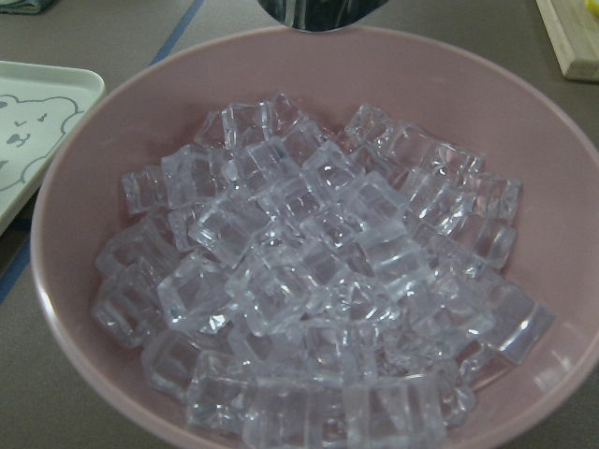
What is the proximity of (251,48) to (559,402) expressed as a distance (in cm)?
19.5

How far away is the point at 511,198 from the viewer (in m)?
0.196

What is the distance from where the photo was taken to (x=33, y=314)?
23.0 cm

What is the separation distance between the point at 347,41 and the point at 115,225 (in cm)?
14.4

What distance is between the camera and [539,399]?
0.108 m

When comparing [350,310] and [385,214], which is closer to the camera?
[350,310]

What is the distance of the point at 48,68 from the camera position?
13.74 inches

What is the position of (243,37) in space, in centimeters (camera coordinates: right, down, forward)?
(-2.8, -9.3, 21.4)

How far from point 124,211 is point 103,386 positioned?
0.099 metres

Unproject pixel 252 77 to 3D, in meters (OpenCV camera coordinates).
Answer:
(-0.025, -0.078, 0.226)

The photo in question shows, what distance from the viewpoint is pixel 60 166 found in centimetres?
16.0

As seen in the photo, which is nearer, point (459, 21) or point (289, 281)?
point (289, 281)

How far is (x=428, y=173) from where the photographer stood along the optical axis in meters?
0.206

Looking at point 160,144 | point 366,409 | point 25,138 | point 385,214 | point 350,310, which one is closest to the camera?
point 366,409

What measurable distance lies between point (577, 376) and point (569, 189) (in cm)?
8.7

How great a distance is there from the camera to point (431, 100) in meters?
0.222

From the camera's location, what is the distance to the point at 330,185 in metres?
0.195

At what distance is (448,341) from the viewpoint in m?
0.156

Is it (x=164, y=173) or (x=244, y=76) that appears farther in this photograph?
(x=244, y=76)

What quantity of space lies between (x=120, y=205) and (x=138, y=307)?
5.5cm

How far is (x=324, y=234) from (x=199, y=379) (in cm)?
7.4

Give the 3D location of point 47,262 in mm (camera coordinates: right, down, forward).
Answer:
(-79, 11, 136)

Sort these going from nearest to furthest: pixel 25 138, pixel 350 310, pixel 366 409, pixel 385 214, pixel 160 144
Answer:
1. pixel 366 409
2. pixel 350 310
3. pixel 385 214
4. pixel 160 144
5. pixel 25 138
